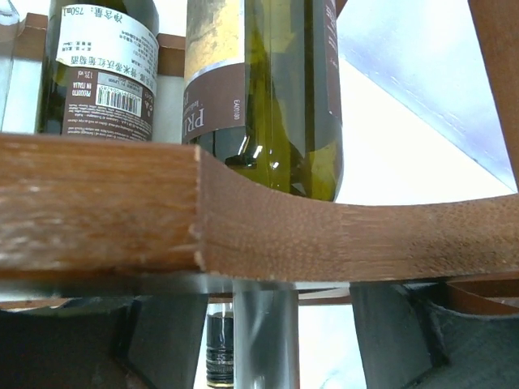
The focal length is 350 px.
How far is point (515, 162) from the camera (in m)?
0.104
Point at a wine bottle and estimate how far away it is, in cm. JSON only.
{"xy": [262, 117], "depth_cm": 13.4}
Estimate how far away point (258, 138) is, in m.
0.132
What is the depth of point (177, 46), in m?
0.293
